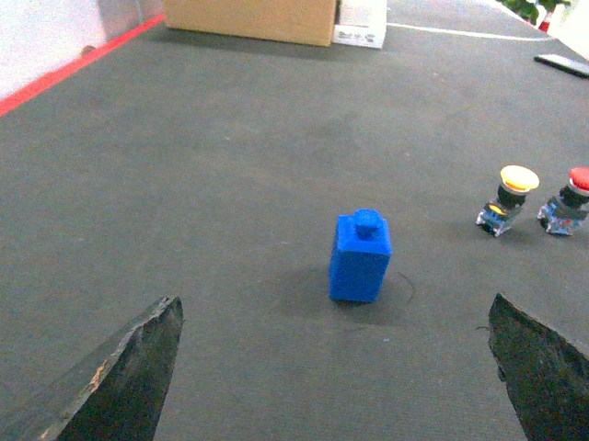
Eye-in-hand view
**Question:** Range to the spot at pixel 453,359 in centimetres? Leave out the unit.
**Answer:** 32.5

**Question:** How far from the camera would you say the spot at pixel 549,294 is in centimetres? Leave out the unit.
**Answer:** 39.0

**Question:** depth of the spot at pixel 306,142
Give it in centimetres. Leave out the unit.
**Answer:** 60.0

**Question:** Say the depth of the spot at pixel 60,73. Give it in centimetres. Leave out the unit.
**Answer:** 76.2

